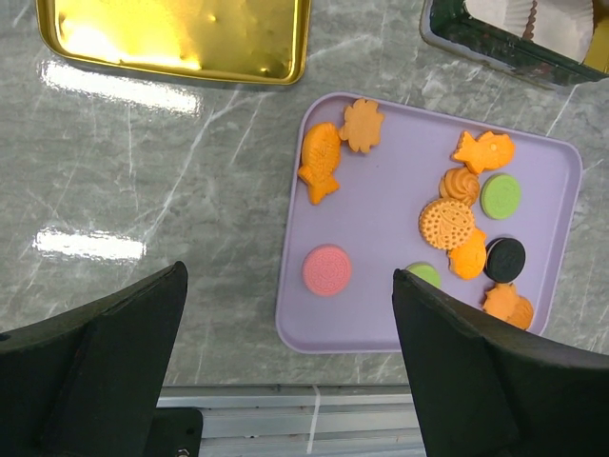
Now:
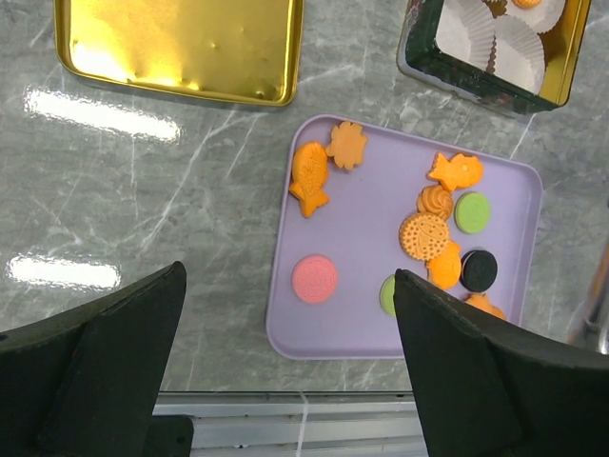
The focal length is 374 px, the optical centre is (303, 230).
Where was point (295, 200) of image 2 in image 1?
[304, 185]
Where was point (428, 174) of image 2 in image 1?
[452, 155]
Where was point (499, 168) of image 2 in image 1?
[532, 147]
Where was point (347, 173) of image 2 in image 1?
[363, 156]
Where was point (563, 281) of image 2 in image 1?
[600, 268]
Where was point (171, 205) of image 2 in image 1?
[173, 195]
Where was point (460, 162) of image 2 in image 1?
[488, 141]
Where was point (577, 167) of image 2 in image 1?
out of view
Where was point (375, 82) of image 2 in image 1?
[395, 53]
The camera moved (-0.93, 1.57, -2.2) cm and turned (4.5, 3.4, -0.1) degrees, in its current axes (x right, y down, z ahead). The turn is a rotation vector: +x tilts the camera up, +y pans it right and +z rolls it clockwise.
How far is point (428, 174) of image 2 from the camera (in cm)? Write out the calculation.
Match in image 1: (452, 155)
Lens distortion: small
Without the rotation = (452, 155) rotated by (-4.5, -3.4, 0.1) degrees = (425, 187)
Shift in y = 187 - 174 = 13 px
Pixels from centre = 187 - 230 = -43 px
Depth = (focal length * move down - pixels from centre * move ahead) / shift = (374 * 1.57 - (-43) * (-2.2)) / 13 = (587.18 - 94.6) / 13 = 492.58 / 13 = 37.9 cm
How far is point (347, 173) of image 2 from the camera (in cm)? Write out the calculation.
Match in image 1: (363, 156)
Lens distortion: small
Without the rotation = (363, 156) rotated by (-4.5, -3.4, 0.1) degrees = (340, 187)
Shift in y = 187 - 173 = 14 px
Pixels from centre = 187 - 230 = -43 px
Depth = (focal length * move down - pixels from centre * move ahead) / shift = (374 * 1.57 - (-43) * (-2.2)) / 14 = (587.18 - 94.6) / 14 = 492.58 / 14 = 35.2 cm
